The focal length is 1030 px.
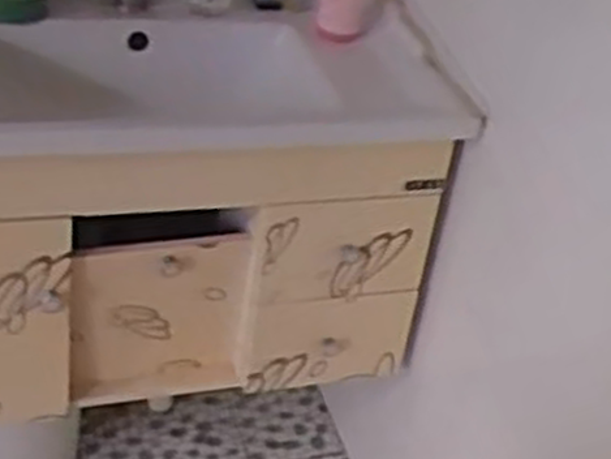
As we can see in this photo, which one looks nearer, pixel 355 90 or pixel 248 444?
pixel 355 90

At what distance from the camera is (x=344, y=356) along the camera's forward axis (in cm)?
162.5

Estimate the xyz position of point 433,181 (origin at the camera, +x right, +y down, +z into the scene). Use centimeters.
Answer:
(18.4, -6.8, 147.0)

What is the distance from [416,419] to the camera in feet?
5.782

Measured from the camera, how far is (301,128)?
52.13 inches

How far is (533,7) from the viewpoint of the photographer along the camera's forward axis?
1.374 metres

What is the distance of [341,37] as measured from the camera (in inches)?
63.29

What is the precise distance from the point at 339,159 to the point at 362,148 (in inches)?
1.39

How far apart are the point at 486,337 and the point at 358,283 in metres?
0.249

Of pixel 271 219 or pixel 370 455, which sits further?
pixel 370 455

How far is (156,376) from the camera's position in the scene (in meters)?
1.584

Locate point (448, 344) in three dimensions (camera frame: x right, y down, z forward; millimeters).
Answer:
(237, 190, 1691)

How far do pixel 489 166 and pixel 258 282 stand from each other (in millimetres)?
374

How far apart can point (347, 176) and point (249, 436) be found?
2.701 feet

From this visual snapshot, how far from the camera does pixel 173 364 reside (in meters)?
1.585

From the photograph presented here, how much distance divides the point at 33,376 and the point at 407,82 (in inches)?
26.94

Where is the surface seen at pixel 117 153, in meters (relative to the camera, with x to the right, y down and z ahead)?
(-0.222, -0.091, 1.238)

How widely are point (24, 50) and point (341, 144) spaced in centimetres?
49.8

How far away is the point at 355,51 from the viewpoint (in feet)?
5.185

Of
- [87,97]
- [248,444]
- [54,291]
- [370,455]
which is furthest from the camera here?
[248,444]

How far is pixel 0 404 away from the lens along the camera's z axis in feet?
4.810

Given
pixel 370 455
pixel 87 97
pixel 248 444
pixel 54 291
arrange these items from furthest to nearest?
1. pixel 248 444
2. pixel 370 455
3. pixel 87 97
4. pixel 54 291

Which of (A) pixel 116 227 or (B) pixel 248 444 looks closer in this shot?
(A) pixel 116 227
